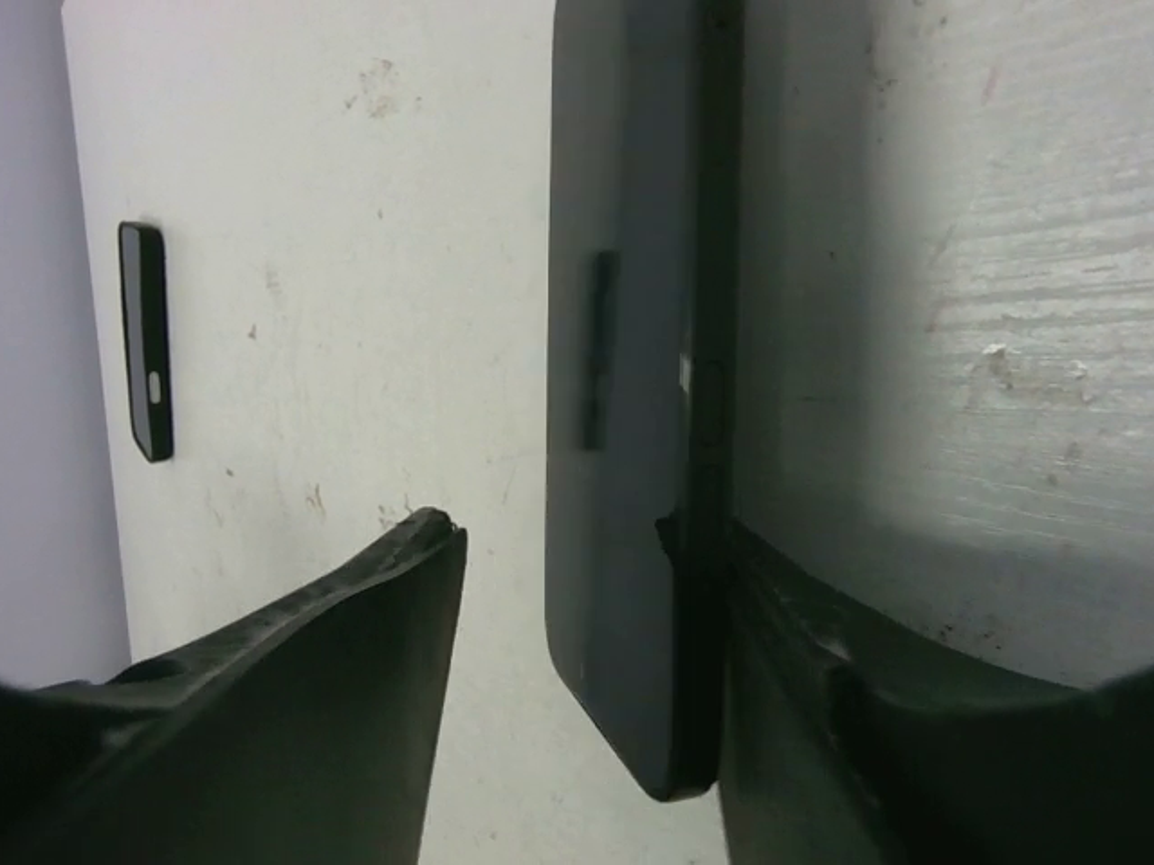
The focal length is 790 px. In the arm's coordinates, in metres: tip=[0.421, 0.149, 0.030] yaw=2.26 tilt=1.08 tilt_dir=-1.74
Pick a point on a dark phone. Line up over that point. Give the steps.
Dark phone: pixel (141, 244)
Where the gripper would land: (576, 526)
Gap right in the image ≈ -0.431 m
Gap up in the image ≈ 0.084 m
Image right, in the arm's axes = (cos(yaw), sin(yaw)) = (cos(2.26), sin(2.26)) = (-0.636, 0.772)
Image up, in the arm's axes = (-sin(yaw), cos(yaw)) = (-0.772, -0.636)
Move = gap right × image right + gap up × image up = -0.431 × (-0.636, 0.772) + 0.084 × (-0.772, -0.636) = (0.209, -0.386) m
New position = tip + move = (0.421, 0.149) + (0.209, -0.386) = (0.630, -0.237) m
Distance to move = √(0.209² + (-0.386)²) = 0.439 m
Lined up before moving (within 0.02 m)? 0.439 ≥ 0.02, so no
